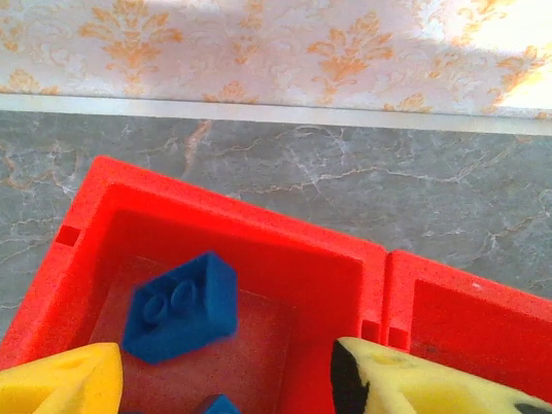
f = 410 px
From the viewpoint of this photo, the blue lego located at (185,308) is 17 cm away.
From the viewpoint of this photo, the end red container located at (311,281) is 18 cm away.
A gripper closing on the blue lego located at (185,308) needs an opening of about 3 cm.
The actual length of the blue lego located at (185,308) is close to 6 cm.
